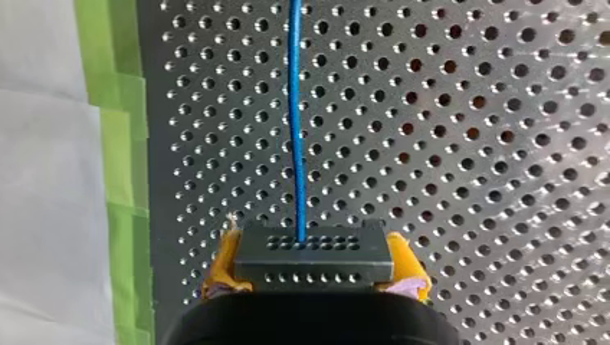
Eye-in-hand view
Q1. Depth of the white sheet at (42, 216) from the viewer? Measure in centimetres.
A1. It's about 40.4cm away.

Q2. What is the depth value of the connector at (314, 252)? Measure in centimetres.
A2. Its depth is about 11.2cm.

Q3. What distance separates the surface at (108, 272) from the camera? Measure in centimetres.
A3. 39.8cm or so.

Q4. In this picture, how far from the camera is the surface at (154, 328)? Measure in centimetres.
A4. Maybe 40.5cm.

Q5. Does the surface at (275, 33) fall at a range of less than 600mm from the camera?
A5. yep

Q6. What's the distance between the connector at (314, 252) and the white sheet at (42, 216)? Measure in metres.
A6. My estimate is 0.382m.

